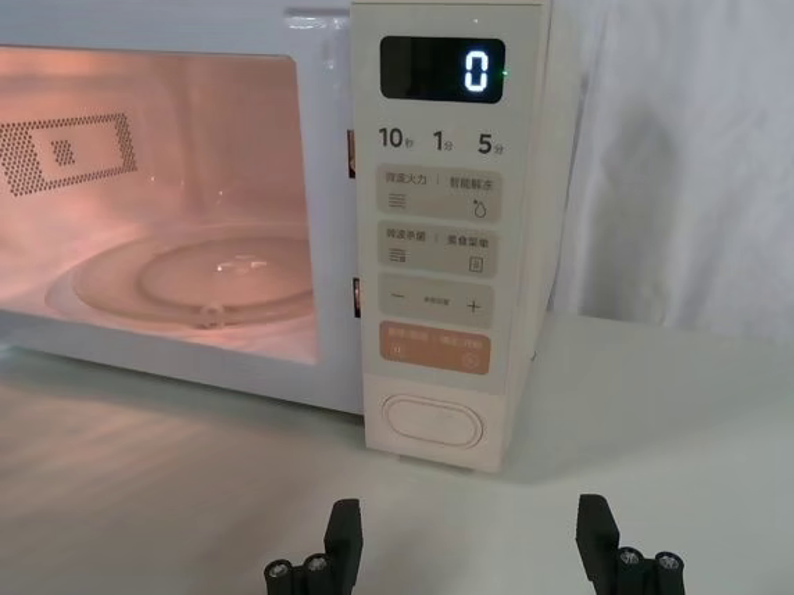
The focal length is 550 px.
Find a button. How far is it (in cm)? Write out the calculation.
Pixel: (424, 419)
Edge pixels: (383, 412), (482, 430)
Size in pixels = sqrt((482 - 383)^2 + (430 - 412)^2) = 101 px
Real size ≈ 5.6 cm
Distance = focal length * real size / size in pixels = 550 * 5.6 / 101 = 30.5 cm
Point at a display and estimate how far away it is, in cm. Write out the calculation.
Pixel: (421, 68)
Edge pixels: (380, 67), (506, 71)
Size in pixels = sqrt((506 - 380)^2 + (71 - 67)^2) = 126 px
Real size ≈ 5.3 cm
Distance = focal length * real size / size in pixels = 550 * 5.3 / 126 = 23.1 cm
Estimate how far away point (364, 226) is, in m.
0.26
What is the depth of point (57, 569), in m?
0.26
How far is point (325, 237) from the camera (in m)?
0.27
